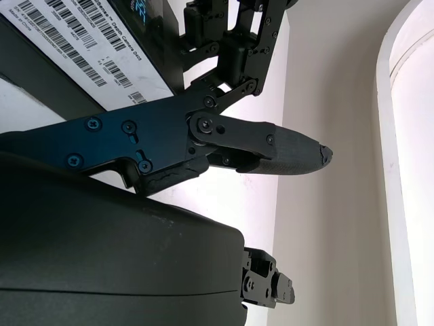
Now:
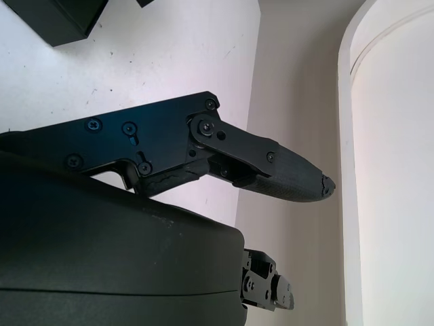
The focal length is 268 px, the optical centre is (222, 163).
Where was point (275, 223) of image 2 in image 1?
[312, 245]
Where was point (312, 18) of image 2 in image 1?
[343, 21]
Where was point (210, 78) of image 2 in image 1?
[242, 105]
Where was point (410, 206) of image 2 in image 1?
out of view
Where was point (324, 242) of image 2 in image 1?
[368, 267]
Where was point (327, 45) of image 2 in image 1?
[361, 49]
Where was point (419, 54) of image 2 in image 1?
out of view
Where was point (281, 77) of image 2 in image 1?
[311, 87]
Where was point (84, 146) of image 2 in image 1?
on the gripper
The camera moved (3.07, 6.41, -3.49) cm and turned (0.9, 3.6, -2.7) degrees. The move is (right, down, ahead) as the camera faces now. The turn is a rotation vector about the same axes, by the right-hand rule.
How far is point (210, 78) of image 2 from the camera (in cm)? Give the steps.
In image 1: (242, 105)
Lens distortion: small
Without the rotation = (242, 105) rotated by (-0.9, -3.6, 2.7) degrees = (228, 110)
Shift in y = 110 - 78 = 32 px
Pixels from centre = 110 - 163 = -53 px
Depth = (focal length * move down - pixels from centre * move ahead) / shift = (268 * 6.41 - (-53) * (-3.49)) / 32 = (1717.88 - 184.97) / 32 = 1532.91 / 32 = 47.9 cm
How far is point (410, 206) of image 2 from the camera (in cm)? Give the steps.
In image 1: out of view, so can't triangulate
Estimated depth ≈ 58.5 cm
